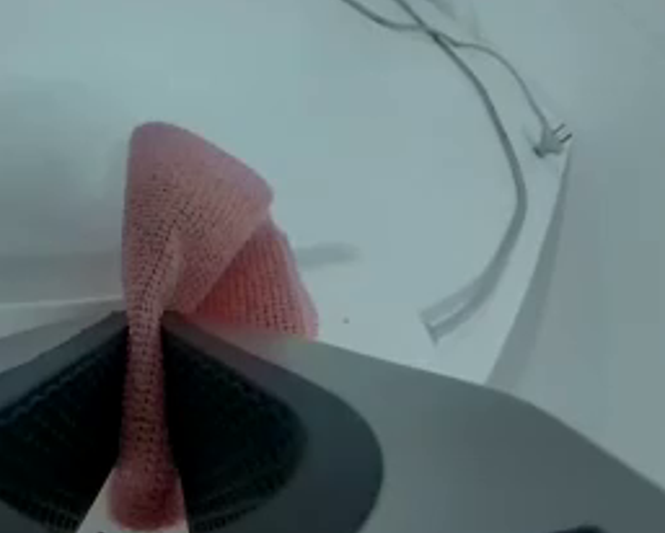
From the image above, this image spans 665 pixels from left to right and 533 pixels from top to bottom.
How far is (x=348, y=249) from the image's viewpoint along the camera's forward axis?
0.232 metres

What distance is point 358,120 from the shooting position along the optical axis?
306mm

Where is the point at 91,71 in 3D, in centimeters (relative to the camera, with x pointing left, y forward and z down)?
(13.0, 17.1, -10.5)

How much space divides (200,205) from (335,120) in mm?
194

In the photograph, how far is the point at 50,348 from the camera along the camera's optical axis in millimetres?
80

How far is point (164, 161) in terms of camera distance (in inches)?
4.64

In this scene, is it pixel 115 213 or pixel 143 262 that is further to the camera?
pixel 115 213

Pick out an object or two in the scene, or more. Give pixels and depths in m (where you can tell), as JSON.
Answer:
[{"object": "cloth", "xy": [195, 244], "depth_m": 0.117}, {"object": "cable", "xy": [521, 197]}]

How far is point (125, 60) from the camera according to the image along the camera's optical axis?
19.0cm

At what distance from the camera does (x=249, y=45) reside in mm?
275

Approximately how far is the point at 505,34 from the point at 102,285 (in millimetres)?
802

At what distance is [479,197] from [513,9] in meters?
0.525

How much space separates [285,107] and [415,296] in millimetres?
146

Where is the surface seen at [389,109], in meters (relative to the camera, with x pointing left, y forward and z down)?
(-0.056, 0.345, -0.132)

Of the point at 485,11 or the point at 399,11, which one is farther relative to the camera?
the point at 485,11

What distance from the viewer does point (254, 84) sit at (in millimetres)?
254

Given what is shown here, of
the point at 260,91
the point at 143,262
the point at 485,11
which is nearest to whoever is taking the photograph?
the point at 143,262

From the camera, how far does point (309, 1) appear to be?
0.384 meters
